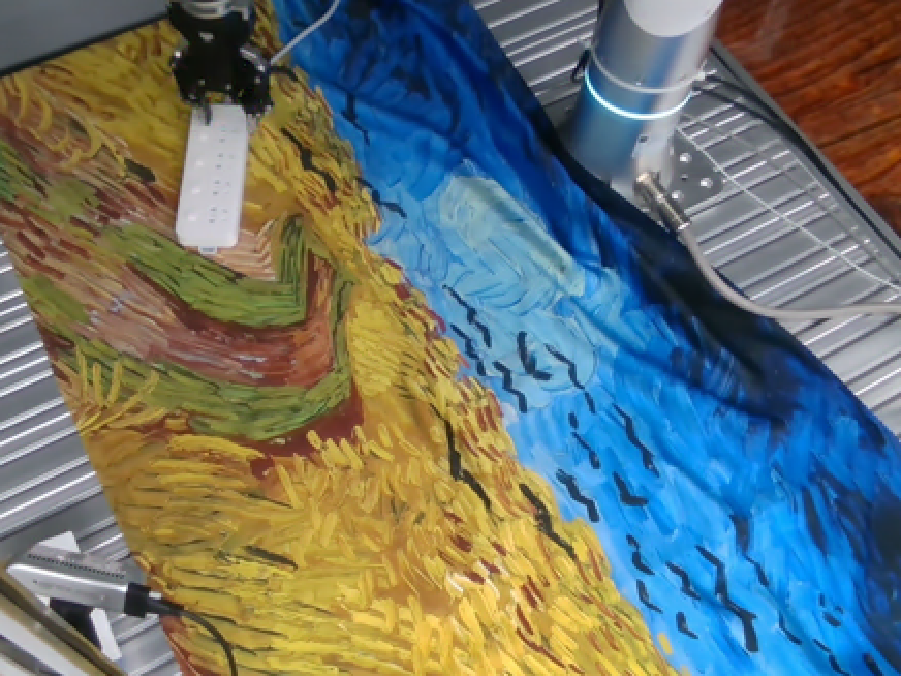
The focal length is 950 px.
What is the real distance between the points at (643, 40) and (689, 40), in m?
0.046
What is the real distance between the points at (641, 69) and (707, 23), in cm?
8.0
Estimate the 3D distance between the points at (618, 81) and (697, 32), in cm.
10.3
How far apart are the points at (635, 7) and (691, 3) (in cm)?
5.7
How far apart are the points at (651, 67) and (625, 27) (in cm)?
5.3
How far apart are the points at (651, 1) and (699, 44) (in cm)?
8.9
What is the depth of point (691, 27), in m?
0.965
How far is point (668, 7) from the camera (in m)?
0.942
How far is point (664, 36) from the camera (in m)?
0.976
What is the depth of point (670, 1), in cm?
93.4
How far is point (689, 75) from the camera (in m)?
1.039
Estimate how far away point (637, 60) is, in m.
1.014
